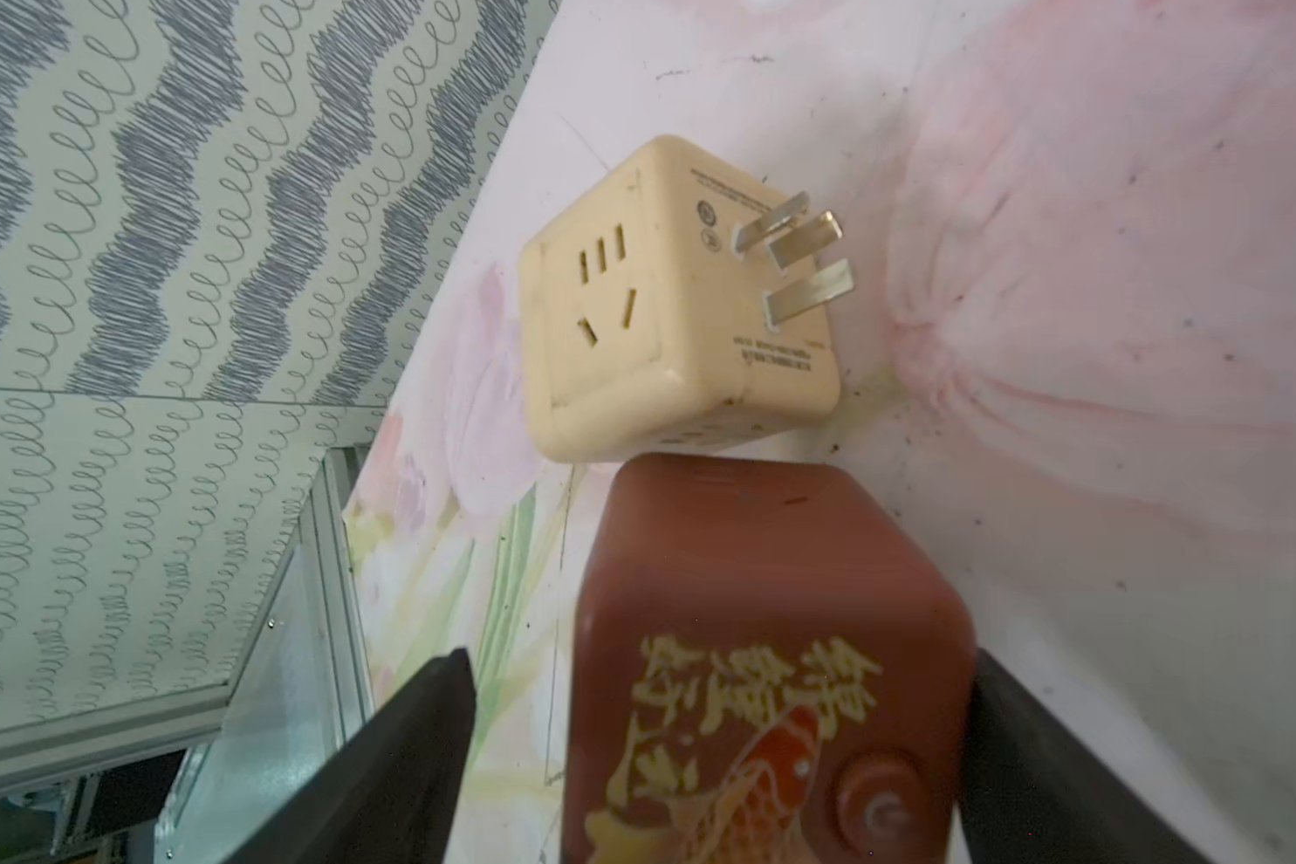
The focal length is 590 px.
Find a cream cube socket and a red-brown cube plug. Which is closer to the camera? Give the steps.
Cream cube socket: at (675, 307), depth ≈ 11.2 cm
Red-brown cube plug: at (775, 654), depth ≈ 7.4 cm
Compare the depths: 7.4 < 11.2
Answer: red-brown cube plug
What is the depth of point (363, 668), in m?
0.336
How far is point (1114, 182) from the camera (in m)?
0.113
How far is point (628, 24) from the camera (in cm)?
22.9
